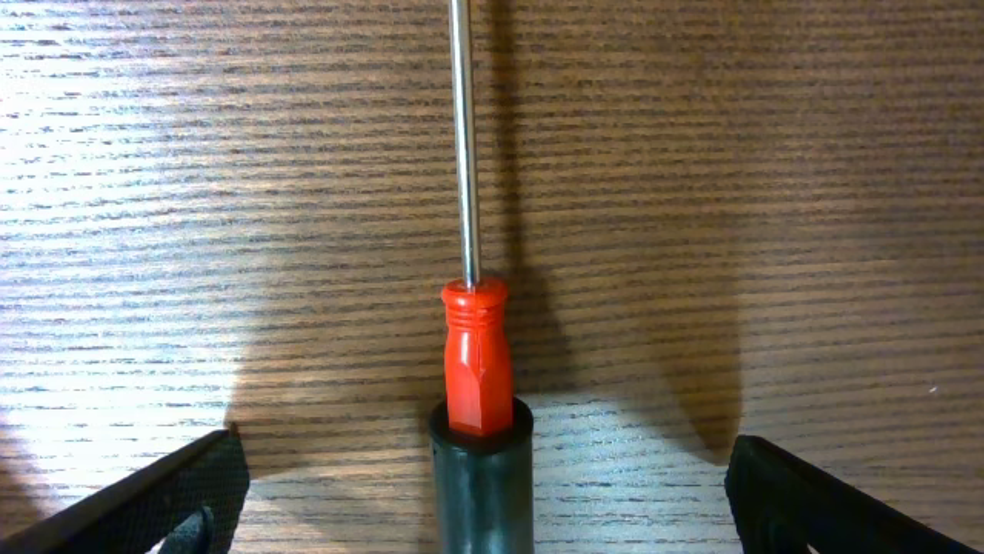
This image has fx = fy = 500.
> At what distance from the camera does the red-and-black-handled screwdriver at (483, 420) appear in centimetres?
7.9 cm
> For the fingers to point straight at the red-and-black-handled screwdriver at (483, 420), how much horizontal and vertical travel is needed in centimetres?
left: 0.0 cm, up: 1.7 cm
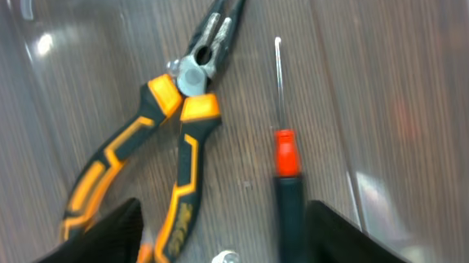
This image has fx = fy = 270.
> At what distance from the camera does the pliers at (164, 92) appear in centimetres?
12.7 cm
> For the fingers to point straight at the pliers at (164, 92), how much horizontal and vertical travel is needed in centimetres?
left: 3.0 cm, up: 2.9 cm
